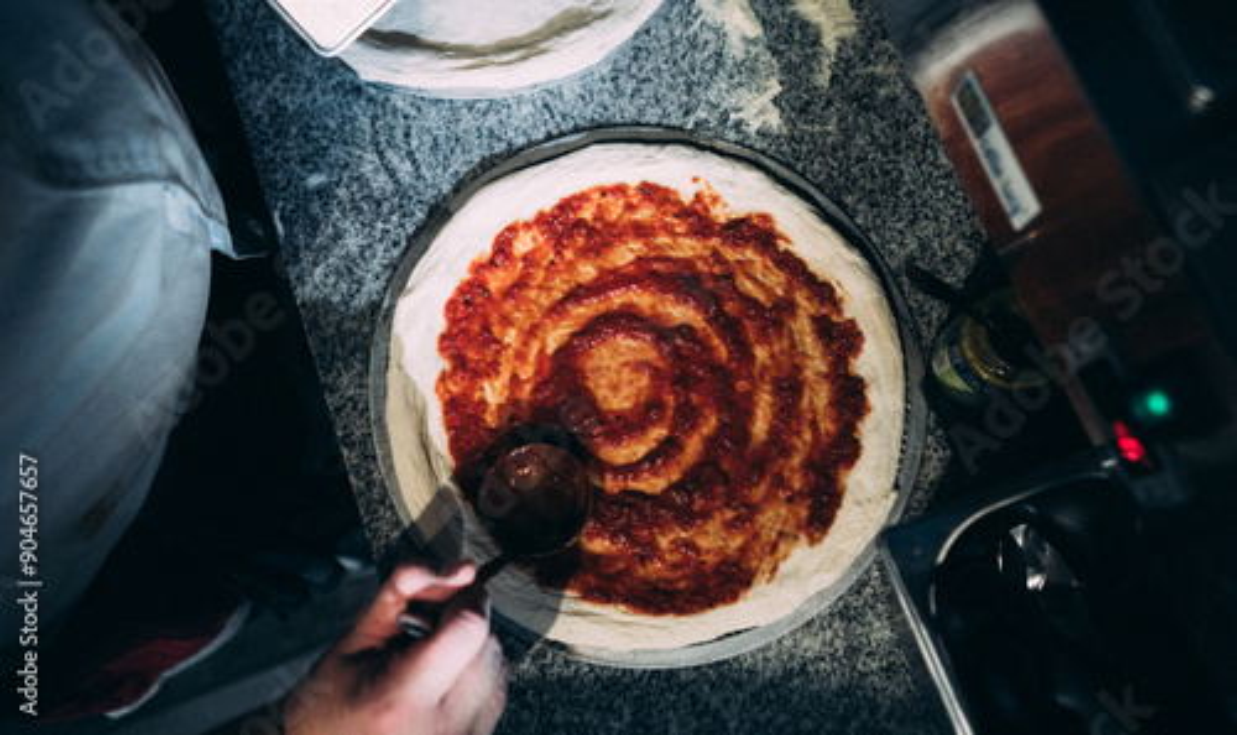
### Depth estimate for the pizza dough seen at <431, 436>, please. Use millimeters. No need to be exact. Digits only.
490

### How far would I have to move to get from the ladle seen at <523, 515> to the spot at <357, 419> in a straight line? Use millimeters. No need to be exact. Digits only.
131

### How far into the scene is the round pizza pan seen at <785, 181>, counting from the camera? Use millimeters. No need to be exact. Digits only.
495

